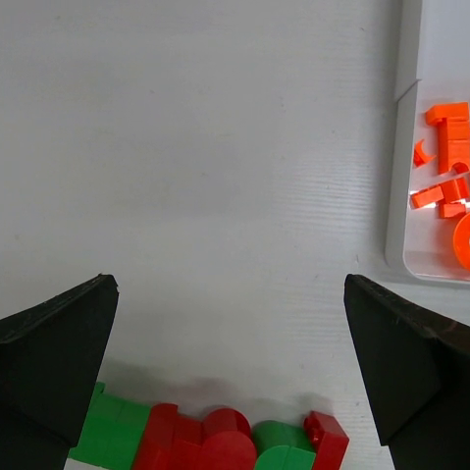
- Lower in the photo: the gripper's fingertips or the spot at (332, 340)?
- the spot at (332, 340)
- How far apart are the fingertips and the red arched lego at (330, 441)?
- ~17.4 centimetres
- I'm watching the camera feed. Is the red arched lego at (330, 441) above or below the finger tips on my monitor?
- below
